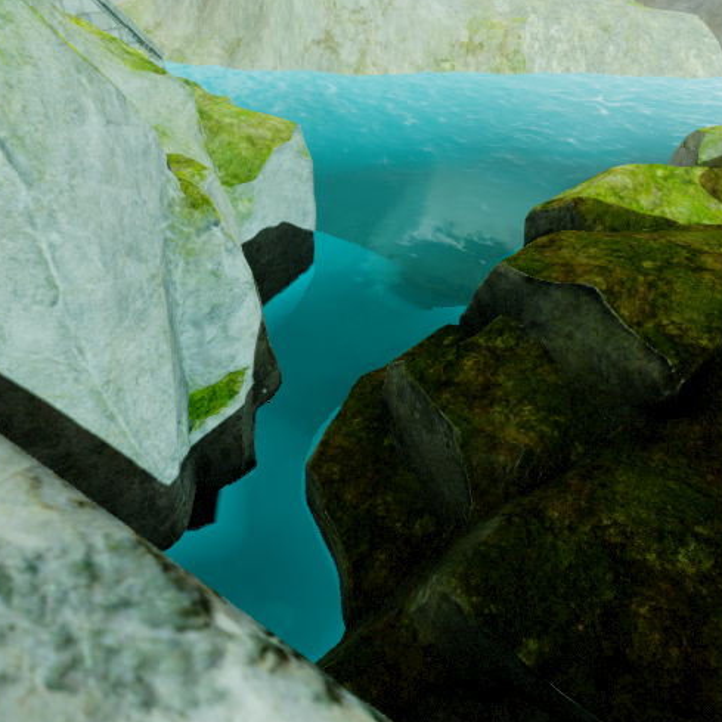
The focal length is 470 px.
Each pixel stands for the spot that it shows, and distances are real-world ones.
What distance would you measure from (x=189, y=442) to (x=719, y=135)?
1760 centimetres

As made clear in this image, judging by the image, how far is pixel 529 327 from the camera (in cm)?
803

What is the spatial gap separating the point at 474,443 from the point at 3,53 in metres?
6.74

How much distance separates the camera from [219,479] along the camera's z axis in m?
8.43

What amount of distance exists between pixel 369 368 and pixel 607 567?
1094 centimetres

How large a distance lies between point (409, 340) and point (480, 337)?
791 centimetres

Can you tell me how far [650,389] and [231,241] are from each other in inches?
246

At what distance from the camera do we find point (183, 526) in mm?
7530

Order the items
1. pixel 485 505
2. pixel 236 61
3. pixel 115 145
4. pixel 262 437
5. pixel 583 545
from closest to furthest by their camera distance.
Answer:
pixel 115 145
pixel 583 545
pixel 485 505
pixel 262 437
pixel 236 61

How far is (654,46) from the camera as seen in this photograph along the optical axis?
35683 mm

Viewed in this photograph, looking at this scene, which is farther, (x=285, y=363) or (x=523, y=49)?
(x=523, y=49)

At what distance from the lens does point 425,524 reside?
790cm

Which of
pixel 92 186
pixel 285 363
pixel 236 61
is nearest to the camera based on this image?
pixel 92 186

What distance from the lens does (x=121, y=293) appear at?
5.39 meters

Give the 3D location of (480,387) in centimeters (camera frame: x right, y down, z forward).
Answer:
(190, 39, 758)

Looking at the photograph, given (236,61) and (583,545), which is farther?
(236,61)

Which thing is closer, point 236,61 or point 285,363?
point 285,363

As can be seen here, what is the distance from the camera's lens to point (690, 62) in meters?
36.1

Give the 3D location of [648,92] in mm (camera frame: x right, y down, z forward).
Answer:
(22284, -20891, 35076)

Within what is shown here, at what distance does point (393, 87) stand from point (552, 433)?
106 ft

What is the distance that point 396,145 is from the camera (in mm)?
30791

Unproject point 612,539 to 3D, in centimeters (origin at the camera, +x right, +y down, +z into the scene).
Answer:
(286, 201, 558)

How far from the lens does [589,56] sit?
35.1 m
